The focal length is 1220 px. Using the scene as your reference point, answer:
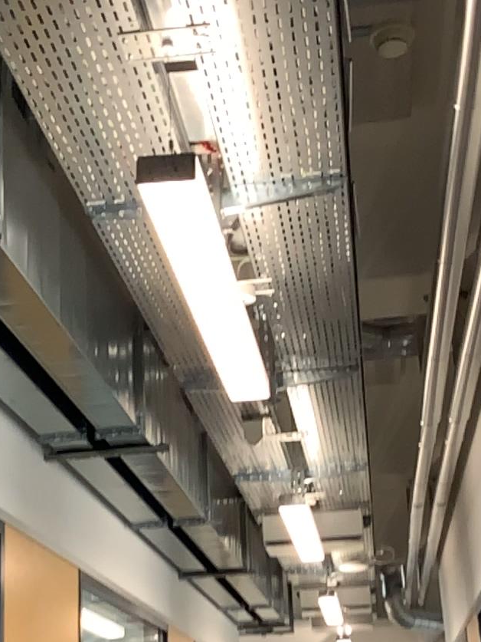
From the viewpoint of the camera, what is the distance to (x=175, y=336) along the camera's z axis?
4.46 m

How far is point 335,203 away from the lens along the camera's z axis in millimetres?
3436

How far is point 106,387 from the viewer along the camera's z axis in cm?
483

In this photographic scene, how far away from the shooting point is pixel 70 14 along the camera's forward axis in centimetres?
249

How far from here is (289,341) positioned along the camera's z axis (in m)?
4.25

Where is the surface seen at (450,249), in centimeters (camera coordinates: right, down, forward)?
(76, -25, 449)

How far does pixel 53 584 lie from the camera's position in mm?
4602

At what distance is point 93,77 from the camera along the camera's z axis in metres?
2.71

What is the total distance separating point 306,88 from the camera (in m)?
2.81

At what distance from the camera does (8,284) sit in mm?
3254
